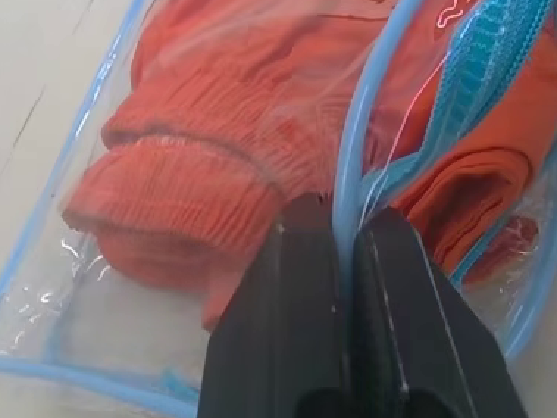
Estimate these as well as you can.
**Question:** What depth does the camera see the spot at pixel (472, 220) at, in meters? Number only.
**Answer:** 0.115

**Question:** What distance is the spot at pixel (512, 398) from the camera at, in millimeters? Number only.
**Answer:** 61

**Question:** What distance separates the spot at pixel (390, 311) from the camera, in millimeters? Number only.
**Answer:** 68

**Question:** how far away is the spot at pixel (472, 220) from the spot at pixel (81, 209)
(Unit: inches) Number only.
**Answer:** 4.1

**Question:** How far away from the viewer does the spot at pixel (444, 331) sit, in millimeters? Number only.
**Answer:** 65

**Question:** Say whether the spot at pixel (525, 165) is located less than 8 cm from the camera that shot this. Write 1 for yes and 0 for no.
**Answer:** 0

